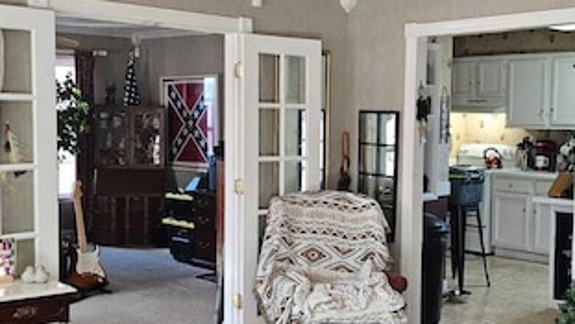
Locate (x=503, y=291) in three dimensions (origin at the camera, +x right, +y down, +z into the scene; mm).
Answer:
(1895, 1134, 7026)

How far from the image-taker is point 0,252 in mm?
4266

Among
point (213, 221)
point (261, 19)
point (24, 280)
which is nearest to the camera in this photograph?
point (24, 280)

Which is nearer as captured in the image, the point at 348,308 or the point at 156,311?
the point at 348,308

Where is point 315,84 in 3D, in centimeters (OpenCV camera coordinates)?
(19, -53, 563)

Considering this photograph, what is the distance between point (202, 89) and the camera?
8.92m

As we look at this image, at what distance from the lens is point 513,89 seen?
8684 millimetres

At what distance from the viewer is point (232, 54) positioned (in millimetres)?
5337

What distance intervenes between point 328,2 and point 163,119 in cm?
384

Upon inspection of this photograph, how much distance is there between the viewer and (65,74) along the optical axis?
9.49m

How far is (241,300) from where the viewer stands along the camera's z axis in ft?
17.4

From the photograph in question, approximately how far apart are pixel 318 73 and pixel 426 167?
1309mm

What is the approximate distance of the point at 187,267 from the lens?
823 centimetres

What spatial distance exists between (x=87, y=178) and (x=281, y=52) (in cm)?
462

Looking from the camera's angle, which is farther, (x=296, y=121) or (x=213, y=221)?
(x=213, y=221)

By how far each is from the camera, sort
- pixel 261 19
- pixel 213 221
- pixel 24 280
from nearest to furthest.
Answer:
1. pixel 24 280
2. pixel 261 19
3. pixel 213 221

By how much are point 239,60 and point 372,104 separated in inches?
42.8

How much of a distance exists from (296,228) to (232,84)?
1.01 meters

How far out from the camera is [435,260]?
5821 mm

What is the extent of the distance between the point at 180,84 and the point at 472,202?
3682 millimetres

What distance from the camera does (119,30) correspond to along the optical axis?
919 centimetres

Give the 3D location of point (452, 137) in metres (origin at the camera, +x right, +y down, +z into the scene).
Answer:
(1.92, -0.28, 9.44)

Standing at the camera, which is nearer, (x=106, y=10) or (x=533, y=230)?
(x=106, y=10)
